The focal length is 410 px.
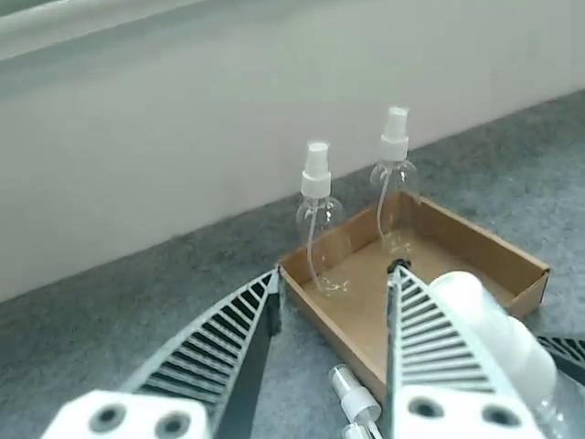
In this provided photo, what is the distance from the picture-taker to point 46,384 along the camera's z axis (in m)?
0.368

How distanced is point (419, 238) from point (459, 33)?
24.8 cm

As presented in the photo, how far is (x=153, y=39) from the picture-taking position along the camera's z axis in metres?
0.381

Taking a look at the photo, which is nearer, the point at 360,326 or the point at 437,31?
the point at 360,326

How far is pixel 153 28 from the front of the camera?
1.236ft

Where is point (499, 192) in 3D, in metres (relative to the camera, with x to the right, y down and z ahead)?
(0.217, -0.028, 0.433)

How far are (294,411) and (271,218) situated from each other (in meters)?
0.233

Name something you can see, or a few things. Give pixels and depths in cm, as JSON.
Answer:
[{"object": "box", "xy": [512, 275], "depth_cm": 32.5}]

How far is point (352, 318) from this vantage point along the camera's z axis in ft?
1.143

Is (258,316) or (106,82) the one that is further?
(106,82)

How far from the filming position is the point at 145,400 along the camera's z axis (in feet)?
0.254

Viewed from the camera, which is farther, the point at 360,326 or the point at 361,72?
the point at 361,72

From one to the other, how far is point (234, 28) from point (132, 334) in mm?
307

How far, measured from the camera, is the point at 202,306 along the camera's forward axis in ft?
1.307

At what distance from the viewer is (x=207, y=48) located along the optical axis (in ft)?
1.311

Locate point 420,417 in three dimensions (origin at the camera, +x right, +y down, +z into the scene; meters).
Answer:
(0.023, 0.035, 0.073)

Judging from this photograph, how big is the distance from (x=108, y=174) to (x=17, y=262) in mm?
146

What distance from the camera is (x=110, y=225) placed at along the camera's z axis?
465 millimetres
